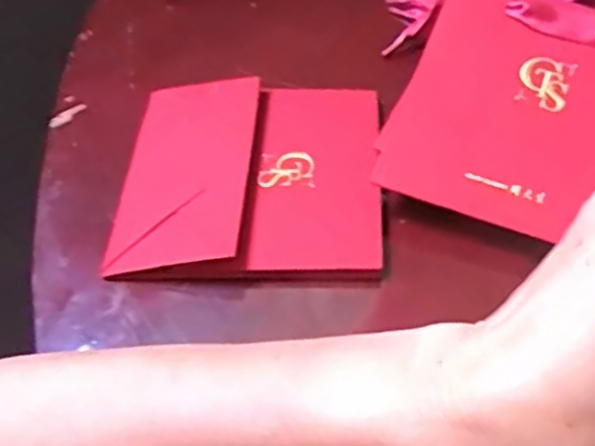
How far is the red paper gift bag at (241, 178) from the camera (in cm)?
39.8
